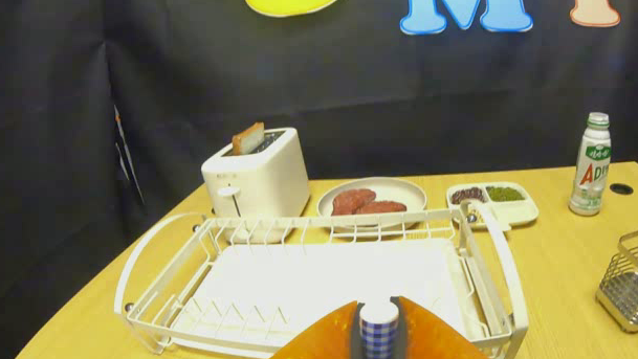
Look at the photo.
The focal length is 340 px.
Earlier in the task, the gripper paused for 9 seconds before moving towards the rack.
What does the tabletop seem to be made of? The tabletop seems to be made of light-coloured wood or a wood-look material.
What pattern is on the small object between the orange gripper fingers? Blue and white checks
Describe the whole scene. A white rack stands at the front of a light wooden table, with a toaster holding bread, a plate of reddish-brown food, a divided dish and a white and green bottle behind it. A dark cloth hangs at the back with colourful letter shapes on it. Orange gripper fingers reach in from the bottom edge.
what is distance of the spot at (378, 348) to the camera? 10.3 cm
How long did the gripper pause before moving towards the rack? 9 seconds
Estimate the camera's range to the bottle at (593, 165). 41.6 cm
